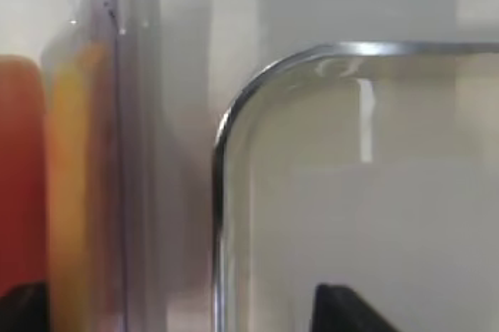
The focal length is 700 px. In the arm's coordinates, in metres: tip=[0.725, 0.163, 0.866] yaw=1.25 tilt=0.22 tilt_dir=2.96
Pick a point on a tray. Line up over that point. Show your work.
Tray: pixel (441, 178)
Where the gripper would land: (184, 209)
Gap right in the image ≈ 0.070 m
Gap up in the image ≈ 0.008 m
Image right, in the arm's axes = (cos(yaw), sin(yaw)) = (cos(1.25), sin(1.25)) = (0.315, 0.949)
Image up, in the arm's axes = (-sin(yaw), cos(yaw)) = (-0.949, 0.315)
Move = gap right · image right + gap up · image up = 0.070 · (0.315, 0.949) + 0.008 · (-0.949, 0.315) = (0.014, 0.069) m
New position = tip + move = (0.725, 0.163) + (0.014, 0.069) = (0.739, 0.232) m
Distance to move = √(0.014² + 0.069²) = 0.070 m
Lined up before the move (within 0.02 m)? 0.070 ≥ 0.02, so no
